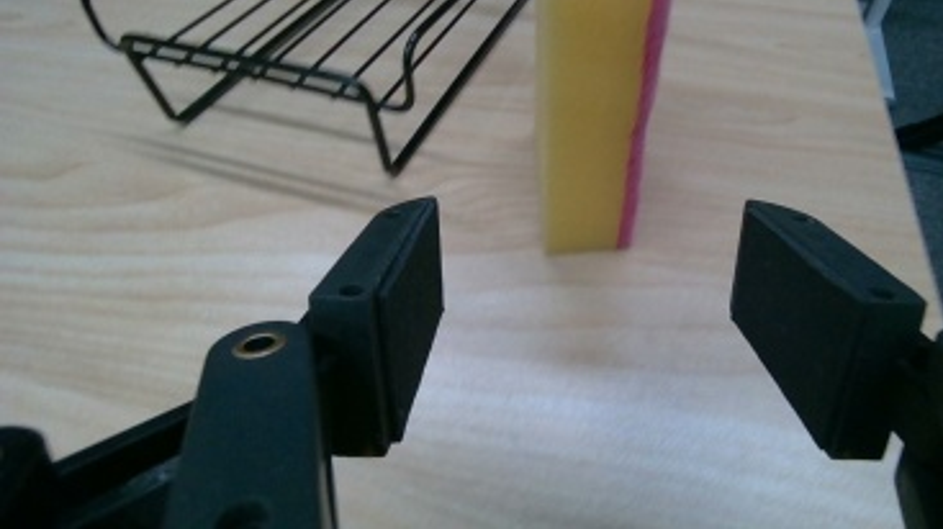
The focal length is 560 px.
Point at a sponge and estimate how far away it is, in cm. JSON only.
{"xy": [602, 80], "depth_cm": 14.3}
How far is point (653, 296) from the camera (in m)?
0.183
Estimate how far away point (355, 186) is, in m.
0.219
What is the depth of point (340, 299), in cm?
6.6
